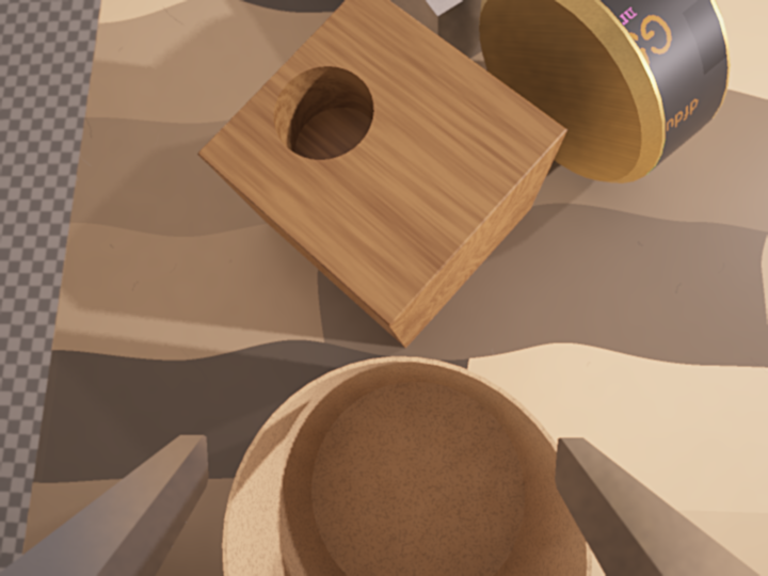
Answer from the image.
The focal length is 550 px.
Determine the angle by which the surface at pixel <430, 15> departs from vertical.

1 degree

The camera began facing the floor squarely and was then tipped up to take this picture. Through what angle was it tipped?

13 degrees

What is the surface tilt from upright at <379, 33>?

90 degrees

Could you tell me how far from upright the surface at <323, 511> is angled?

90 degrees

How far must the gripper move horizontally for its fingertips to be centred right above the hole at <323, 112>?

102 mm

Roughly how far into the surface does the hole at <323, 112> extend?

25 mm

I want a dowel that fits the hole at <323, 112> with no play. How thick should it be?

32 mm

